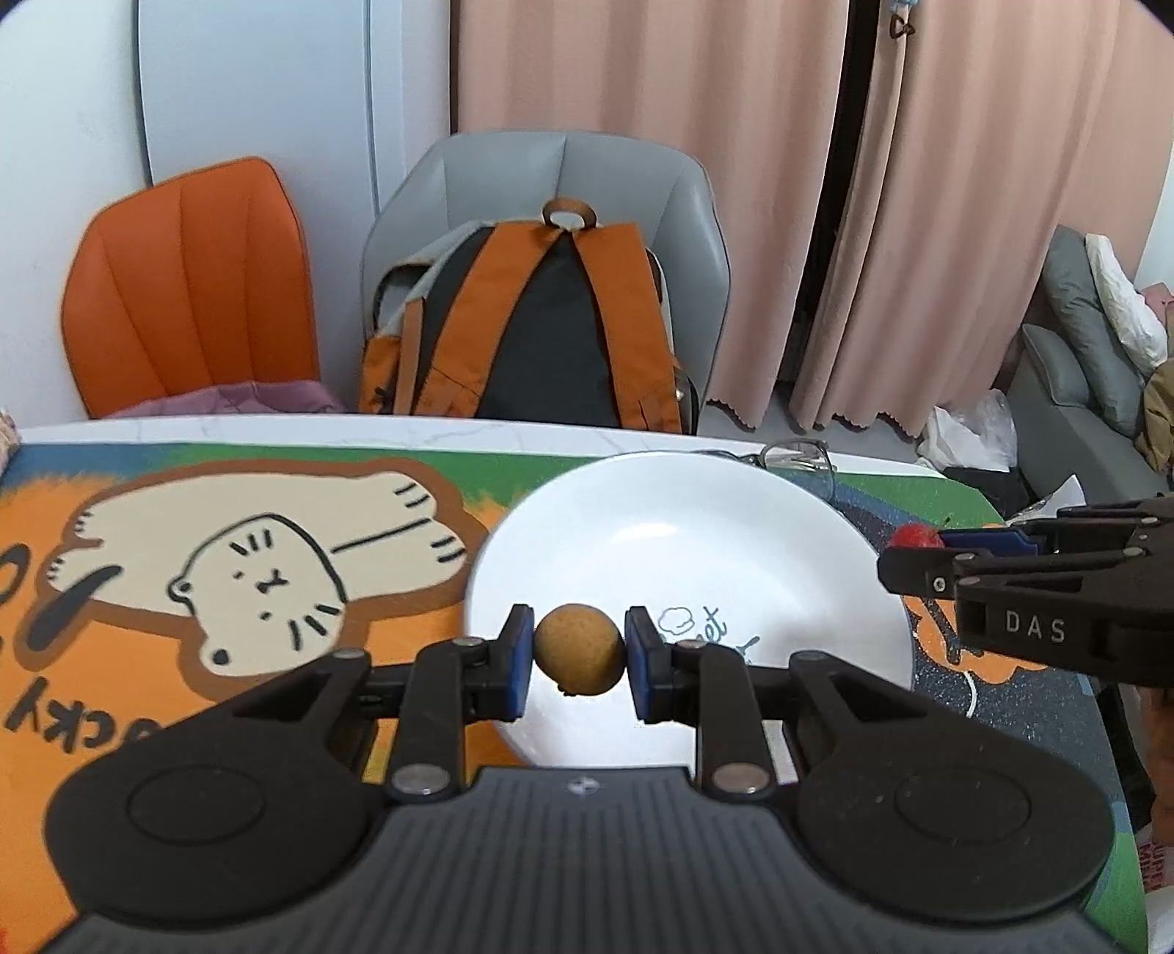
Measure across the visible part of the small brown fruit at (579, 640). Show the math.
Physical span ≈ 2.5 cm
Edge pixels: (579, 605), (579, 694)
Span in pixels = 694 - 605 = 89 px
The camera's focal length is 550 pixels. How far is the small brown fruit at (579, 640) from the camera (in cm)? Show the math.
Depth = focal length * physical span / span in pixels = 550 * 2.5 / 89 = 15.4 cm
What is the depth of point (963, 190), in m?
1.07
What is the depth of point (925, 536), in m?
0.19
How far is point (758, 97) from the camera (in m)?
1.01
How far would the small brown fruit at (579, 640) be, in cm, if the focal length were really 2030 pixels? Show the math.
Depth = focal length * physical span / span in pixels = 2030 * 2.5 / 89 = 57.0 cm
